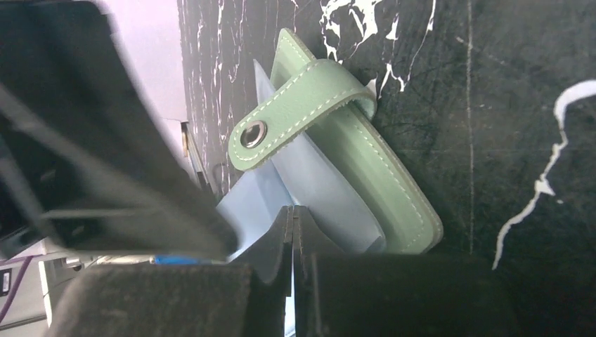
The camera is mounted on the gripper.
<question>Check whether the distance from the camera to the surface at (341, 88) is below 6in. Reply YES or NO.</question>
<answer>YES</answer>
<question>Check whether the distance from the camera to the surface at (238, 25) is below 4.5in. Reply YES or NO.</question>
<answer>NO</answer>
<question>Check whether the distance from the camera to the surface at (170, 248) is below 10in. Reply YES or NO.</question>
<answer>YES</answer>
